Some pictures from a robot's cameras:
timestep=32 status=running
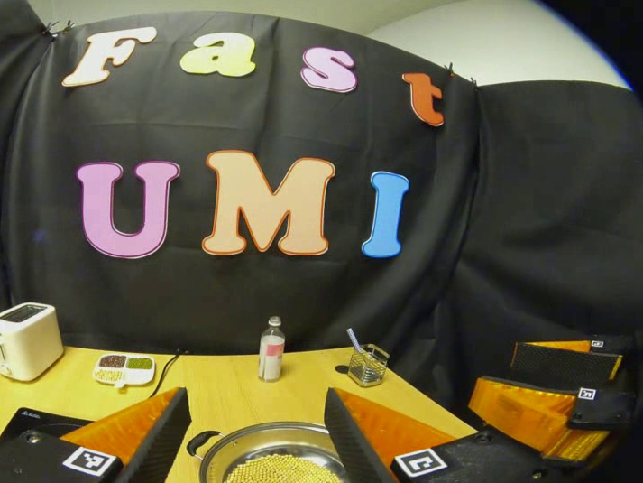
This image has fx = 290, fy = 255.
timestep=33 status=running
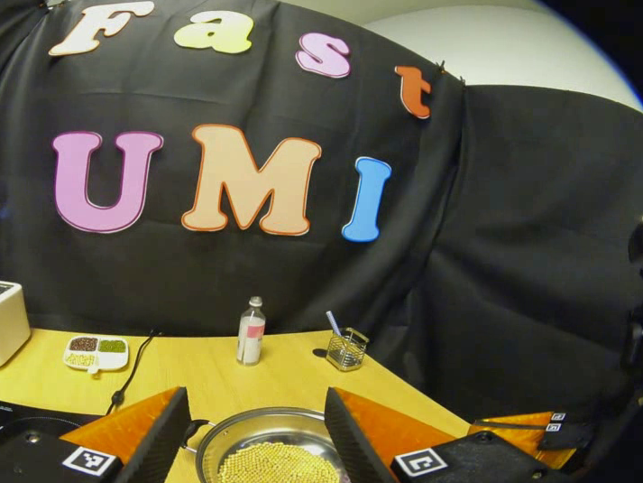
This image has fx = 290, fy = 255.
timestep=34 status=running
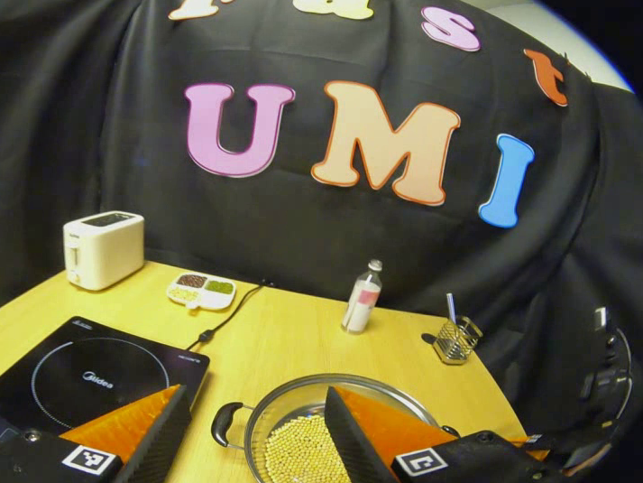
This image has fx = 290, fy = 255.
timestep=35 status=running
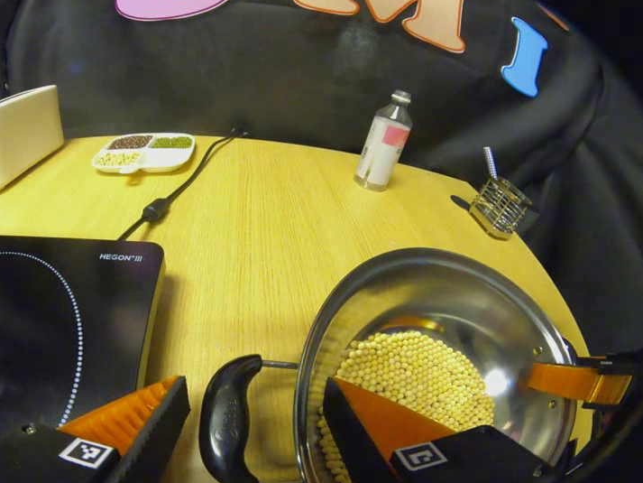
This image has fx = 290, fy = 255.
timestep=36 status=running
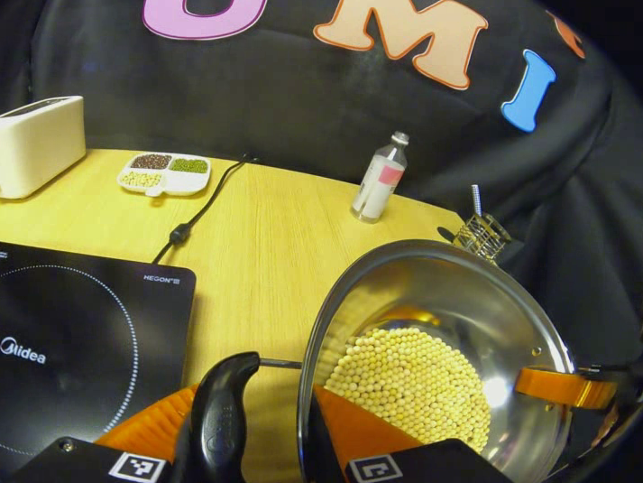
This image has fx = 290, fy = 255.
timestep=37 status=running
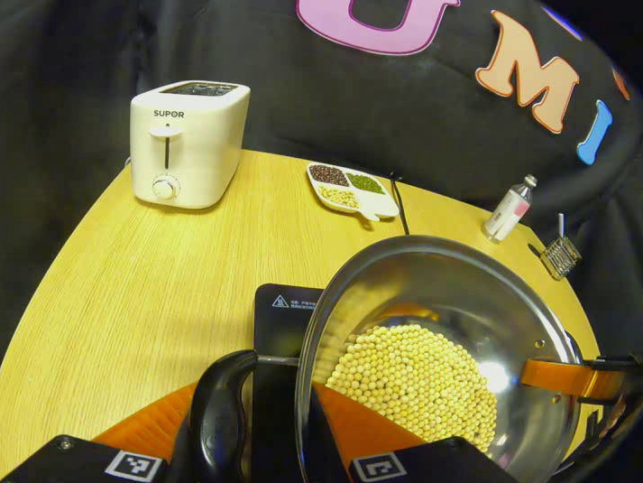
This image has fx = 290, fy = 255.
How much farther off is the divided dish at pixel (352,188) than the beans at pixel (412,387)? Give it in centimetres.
31.5cm
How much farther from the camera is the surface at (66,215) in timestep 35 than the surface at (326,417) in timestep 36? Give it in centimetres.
15.0cm
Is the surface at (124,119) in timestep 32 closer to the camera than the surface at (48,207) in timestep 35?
no
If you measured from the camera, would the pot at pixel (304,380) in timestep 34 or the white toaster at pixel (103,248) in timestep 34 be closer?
the pot
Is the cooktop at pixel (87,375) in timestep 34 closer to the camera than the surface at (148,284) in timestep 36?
no
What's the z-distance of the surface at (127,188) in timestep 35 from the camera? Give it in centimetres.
31.5cm
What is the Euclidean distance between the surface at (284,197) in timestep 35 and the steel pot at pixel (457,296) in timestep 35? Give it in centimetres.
25.9cm
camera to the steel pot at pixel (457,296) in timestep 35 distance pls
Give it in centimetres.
23.8cm
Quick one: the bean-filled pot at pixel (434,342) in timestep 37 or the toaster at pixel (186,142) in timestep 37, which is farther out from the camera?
the toaster
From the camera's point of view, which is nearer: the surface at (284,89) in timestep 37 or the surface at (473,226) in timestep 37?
the surface at (284,89) in timestep 37
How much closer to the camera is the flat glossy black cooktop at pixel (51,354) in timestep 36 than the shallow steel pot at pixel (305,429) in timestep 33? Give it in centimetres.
26.2cm
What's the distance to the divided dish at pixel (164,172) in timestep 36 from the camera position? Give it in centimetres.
43.2cm
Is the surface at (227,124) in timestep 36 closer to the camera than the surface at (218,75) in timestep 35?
no
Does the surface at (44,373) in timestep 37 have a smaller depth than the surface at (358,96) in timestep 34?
yes
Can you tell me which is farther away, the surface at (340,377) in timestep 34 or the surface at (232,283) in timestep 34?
the surface at (232,283) in timestep 34
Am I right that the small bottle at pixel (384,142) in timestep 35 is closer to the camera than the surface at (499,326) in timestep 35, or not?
no
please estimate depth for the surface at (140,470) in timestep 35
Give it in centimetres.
5.2cm
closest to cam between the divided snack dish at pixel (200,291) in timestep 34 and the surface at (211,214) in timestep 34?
the divided snack dish at pixel (200,291) in timestep 34
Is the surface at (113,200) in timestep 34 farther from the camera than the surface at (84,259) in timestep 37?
yes
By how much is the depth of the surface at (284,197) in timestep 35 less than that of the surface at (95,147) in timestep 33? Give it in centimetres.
13.9cm
